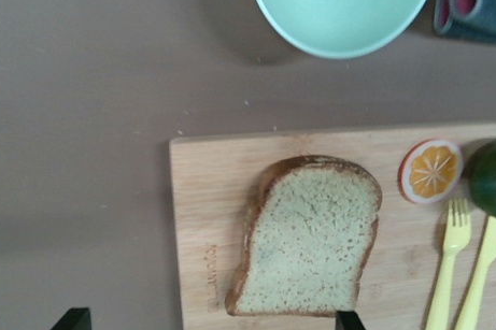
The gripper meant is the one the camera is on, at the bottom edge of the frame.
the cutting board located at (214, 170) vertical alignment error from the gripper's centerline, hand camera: 1.6 in up
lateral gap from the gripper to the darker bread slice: 2.6 in to the right
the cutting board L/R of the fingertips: Left
